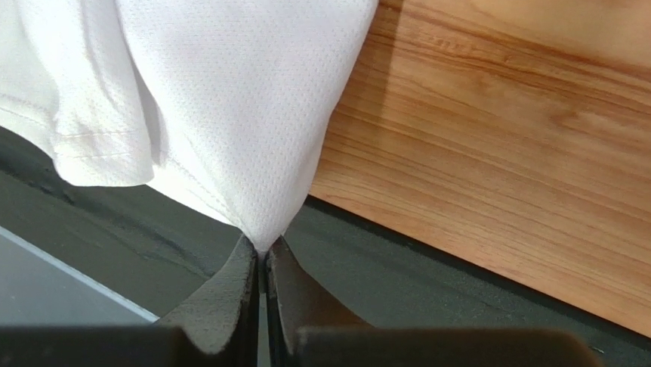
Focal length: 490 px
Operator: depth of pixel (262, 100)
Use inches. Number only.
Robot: 5.1
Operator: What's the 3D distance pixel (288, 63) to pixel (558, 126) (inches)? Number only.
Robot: 2.6
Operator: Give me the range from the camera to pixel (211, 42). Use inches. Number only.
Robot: 5.0
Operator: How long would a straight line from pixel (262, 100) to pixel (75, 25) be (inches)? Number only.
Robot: 2.3
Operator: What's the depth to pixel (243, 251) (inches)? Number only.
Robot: 4.9
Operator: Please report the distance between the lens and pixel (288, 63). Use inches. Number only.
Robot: 4.9
